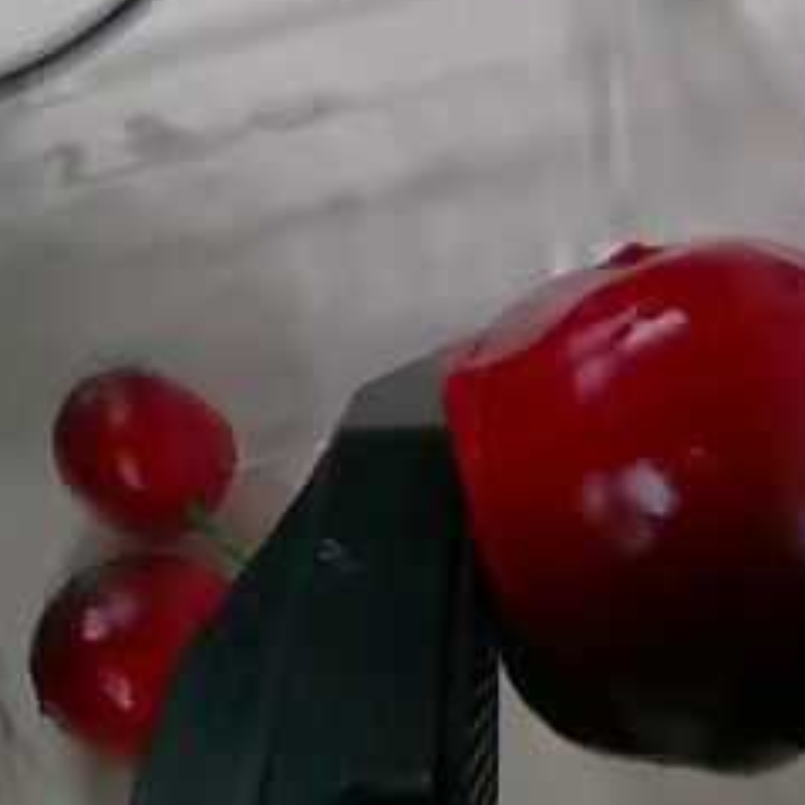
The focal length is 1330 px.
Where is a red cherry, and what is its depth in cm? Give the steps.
Location: (143, 446)
Edge pixels: (79, 385), (207, 514)
Size in the image = sqrt((207 - 79)^2 + (514 - 385)^2) = 182 px
Real size ≈ 3.1 cm
Distance from the camera = focal length * real size / size in the image = 1330 * 3.1 / 182 = 22.7 cm
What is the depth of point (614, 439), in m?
0.064
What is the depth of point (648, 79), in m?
0.301
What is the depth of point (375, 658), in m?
0.064
